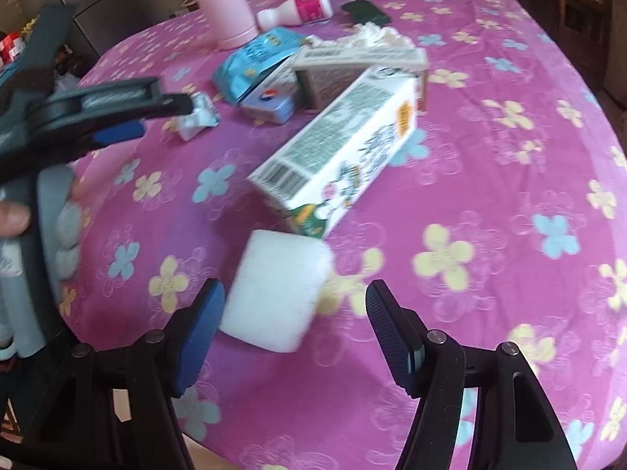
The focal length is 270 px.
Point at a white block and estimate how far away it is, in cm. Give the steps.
Pixel: (277, 290)
Endpoints: (236, 274), (317, 303)
Size in pixels = √((317 − 236)² + (303 − 274)²) = 86 px
Real size ≈ 4.2 cm
Distance = focal length × real size ÷ size in pixels = 270 × 4.2 ÷ 86 = 13.2 cm
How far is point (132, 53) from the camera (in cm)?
65.6
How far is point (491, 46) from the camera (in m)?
0.227
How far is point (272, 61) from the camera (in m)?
0.257
